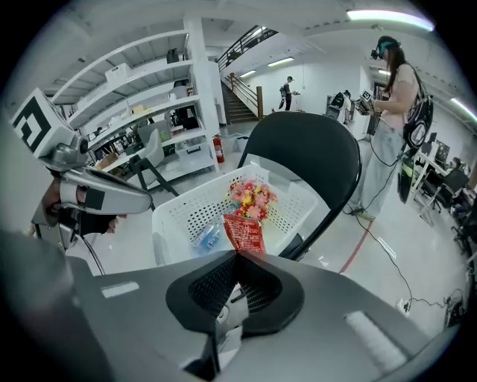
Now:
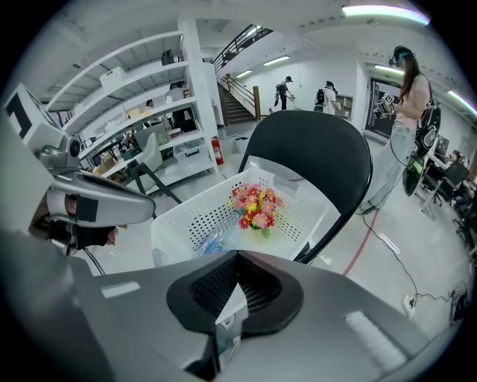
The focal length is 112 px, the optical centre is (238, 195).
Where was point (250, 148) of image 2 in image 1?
[249, 146]
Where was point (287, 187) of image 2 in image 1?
[282, 184]
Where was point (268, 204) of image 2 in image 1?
[261, 198]
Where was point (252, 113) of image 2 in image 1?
[254, 112]
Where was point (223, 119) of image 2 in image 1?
[225, 117]
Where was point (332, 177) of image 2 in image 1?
[322, 174]
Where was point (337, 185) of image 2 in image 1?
[327, 181]
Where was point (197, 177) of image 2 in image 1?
[198, 175]
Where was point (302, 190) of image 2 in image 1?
[294, 186]
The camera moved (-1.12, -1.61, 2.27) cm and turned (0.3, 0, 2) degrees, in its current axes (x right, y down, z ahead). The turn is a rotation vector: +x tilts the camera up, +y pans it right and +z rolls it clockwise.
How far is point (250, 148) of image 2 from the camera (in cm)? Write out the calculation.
In image 1: (249, 146)
Lens distortion: small
With the camera's turn undone = (249, 146) rotated by (-0.3, 0, -2) degrees = (247, 146)
Disparity in x = 247 − 250 = -3 px, too small to triangulate
Depth by eye ≈ 44.8 cm
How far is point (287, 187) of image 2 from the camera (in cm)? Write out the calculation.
In image 1: (282, 184)
Lens distortion: small
With the camera's turn undone = (282, 184) rotated by (-0.3, 0, -2) degrees = (282, 183)
Disparity in x = 282 − 287 = -5 px, too small to triangulate
Depth by eye ≈ 29.0 cm
